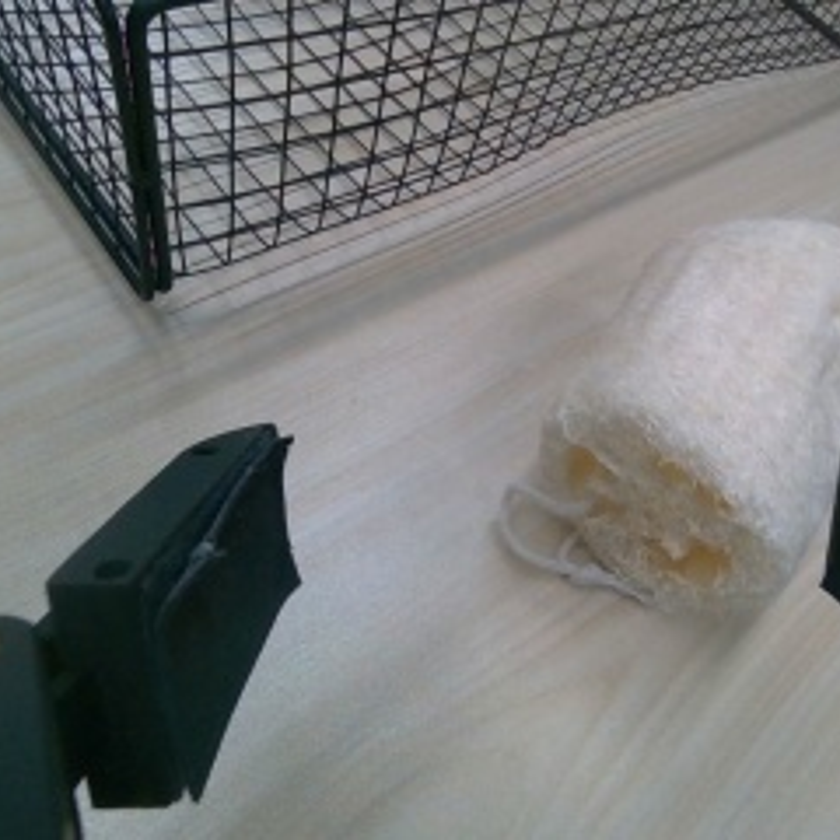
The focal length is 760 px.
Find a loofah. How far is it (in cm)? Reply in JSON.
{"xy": [722, 418], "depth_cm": 14.2}
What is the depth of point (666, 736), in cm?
16.6
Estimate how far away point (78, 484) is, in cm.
16.1
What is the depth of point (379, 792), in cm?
14.5
